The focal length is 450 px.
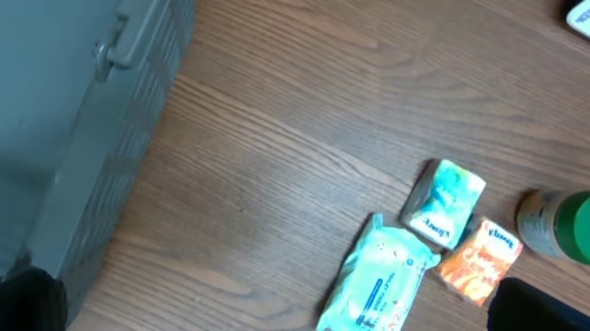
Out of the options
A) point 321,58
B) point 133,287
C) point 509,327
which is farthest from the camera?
point 321,58

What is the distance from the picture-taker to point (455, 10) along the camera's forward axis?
18.83 inches

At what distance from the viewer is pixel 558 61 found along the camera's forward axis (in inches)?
19.29

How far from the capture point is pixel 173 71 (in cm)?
39.5

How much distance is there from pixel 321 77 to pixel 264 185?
0.407ft

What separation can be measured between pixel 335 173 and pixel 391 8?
0.18 m

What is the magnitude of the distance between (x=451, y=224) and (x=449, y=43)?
0.624 ft

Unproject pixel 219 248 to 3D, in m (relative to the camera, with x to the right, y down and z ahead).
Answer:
(-0.074, 0.081, 0.440)

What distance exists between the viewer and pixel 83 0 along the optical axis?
411mm

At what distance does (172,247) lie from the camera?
0.43 meters

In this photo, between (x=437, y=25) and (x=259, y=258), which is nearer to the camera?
(x=259, y=258)

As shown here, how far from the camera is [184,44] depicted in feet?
1.32

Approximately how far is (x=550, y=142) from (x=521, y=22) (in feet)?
0.44

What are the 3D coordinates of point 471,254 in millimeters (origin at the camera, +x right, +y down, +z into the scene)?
(168, 84, 439)

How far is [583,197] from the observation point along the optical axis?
0.41 meters

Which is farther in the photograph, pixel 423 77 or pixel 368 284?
pixel 423 77

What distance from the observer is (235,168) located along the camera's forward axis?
17.50 inches

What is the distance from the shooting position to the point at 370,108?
463 mm

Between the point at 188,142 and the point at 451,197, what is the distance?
10.21 inches

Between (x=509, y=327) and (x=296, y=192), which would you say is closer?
(x=509, y=327)

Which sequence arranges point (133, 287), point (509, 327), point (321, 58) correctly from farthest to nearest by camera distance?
point (321, 58), point (133, 287), point (509, 327)

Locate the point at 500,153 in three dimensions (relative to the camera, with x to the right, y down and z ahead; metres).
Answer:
(0.215, -0.013, 0.478)

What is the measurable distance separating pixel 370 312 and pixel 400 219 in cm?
9.5
